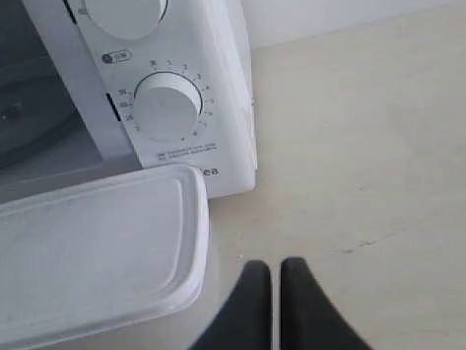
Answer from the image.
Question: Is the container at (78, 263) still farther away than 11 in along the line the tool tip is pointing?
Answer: no

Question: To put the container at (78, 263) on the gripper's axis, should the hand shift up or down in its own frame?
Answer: down

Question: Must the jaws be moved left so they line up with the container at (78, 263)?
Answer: yes

